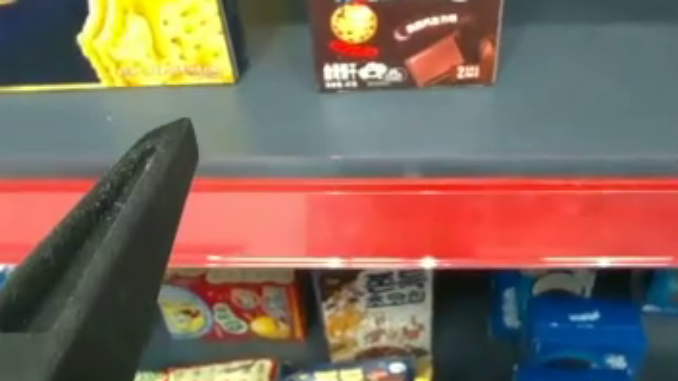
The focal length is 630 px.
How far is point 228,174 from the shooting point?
29.0cm

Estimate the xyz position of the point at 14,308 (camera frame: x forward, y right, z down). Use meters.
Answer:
(0.085, -0.041, 0.015)

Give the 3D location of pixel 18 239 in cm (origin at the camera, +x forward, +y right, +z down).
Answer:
(30.4, -14.4, 2.2)

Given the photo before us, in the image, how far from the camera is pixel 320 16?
294 mm

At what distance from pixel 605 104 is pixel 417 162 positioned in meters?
0.102

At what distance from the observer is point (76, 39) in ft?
1.043

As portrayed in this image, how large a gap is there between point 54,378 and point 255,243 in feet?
0.704

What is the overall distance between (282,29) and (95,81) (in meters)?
0.105

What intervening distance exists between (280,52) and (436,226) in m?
0.138

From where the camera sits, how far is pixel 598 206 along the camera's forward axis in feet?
0.895

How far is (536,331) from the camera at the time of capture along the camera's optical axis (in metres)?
0.535

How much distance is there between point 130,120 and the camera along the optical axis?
31.7cm

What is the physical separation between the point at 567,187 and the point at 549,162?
0.014m

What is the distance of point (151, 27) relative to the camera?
1.024 ft

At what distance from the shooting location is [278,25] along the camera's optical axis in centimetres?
37.7

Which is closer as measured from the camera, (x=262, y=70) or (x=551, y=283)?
(x=262, y=70)

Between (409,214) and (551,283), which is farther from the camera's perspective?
(551,283)

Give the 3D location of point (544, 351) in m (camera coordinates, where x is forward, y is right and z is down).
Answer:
(0.529, 0.172, 0.135)

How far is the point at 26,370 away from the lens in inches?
3.00

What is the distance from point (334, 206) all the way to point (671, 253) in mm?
149
